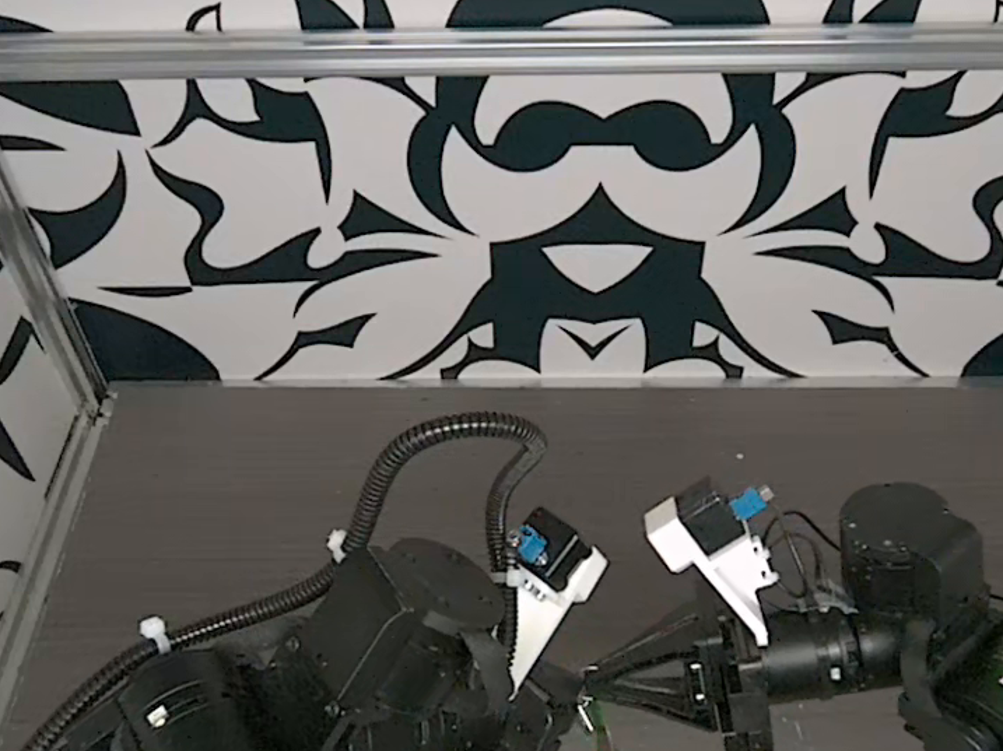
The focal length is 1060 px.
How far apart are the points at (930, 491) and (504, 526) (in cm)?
22.9
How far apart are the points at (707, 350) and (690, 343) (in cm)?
2.2
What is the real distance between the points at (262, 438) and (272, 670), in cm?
83.9
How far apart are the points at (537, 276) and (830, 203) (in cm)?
31.7
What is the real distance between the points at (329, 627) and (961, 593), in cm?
32.2
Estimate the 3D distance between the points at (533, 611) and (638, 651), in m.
0.097
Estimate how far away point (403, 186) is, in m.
1.078
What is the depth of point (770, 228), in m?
1.126
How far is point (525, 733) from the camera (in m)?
0.530
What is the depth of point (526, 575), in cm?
52.2
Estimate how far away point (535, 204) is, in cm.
109.6
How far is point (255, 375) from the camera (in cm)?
127.2
